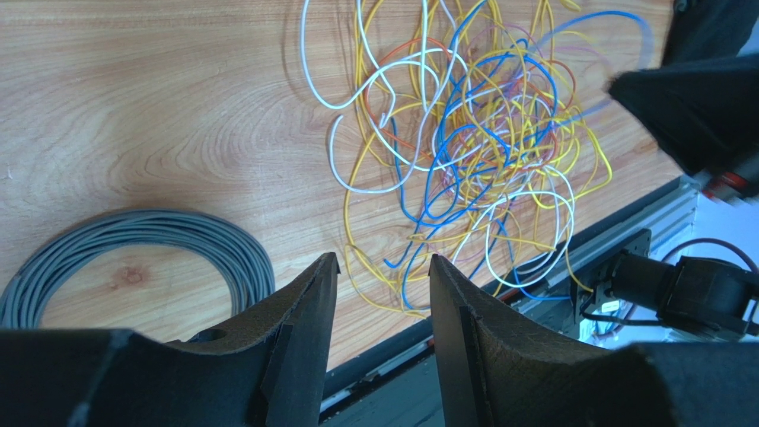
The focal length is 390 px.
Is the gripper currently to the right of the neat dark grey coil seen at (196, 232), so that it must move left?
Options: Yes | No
Yes
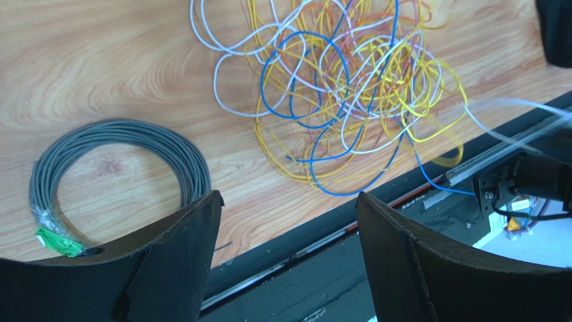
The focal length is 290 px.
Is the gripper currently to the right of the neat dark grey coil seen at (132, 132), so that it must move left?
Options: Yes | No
Yes
